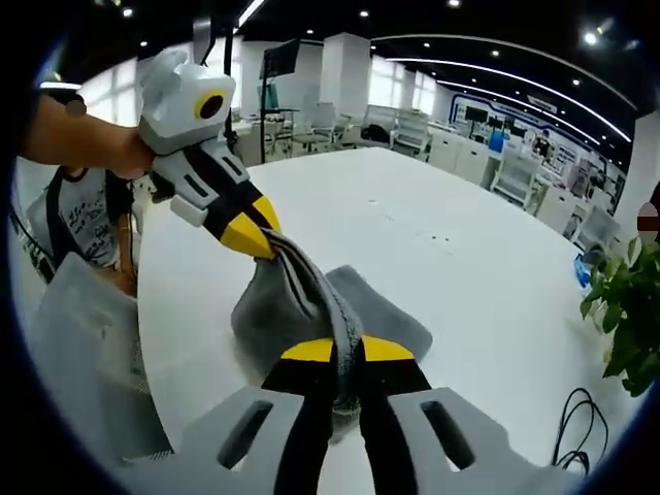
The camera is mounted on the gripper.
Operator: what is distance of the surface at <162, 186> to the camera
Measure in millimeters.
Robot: Somewhere near 131 mm.
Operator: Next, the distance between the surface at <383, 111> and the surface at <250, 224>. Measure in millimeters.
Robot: About 3111 mm.
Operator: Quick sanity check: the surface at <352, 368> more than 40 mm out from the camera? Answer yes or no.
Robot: Yes
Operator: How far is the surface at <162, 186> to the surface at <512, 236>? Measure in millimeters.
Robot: Just about 755 mm.
